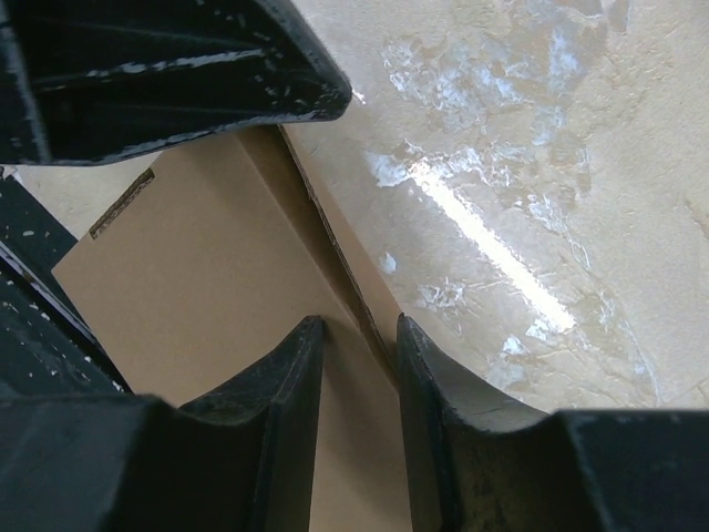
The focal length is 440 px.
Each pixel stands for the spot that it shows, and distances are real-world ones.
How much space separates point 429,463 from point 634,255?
0.20 metres

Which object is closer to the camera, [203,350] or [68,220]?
[203,350]

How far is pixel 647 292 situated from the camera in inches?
8.70

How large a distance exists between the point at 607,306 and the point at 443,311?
8.4cm

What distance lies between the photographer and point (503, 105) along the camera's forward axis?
21.5cm

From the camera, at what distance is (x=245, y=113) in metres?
0.12

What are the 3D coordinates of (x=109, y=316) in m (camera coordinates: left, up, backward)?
(0.111, -0.019, -0.189)

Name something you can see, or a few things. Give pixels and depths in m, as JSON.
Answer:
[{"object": "box", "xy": [188, 254], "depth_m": 0.164}]

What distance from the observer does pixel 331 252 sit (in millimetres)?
152

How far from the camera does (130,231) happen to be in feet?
0.56

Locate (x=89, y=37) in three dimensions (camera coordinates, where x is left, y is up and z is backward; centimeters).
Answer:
(5.4, 4.6, -8.5)

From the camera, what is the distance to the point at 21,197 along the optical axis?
0.745ft

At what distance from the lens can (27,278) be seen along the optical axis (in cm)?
23.0

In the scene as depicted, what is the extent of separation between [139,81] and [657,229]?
234 mm

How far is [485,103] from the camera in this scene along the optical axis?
0.21 m

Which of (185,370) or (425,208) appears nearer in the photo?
(185,370)

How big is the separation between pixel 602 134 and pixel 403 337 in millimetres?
166

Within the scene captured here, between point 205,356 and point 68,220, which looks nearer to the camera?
point 205,356
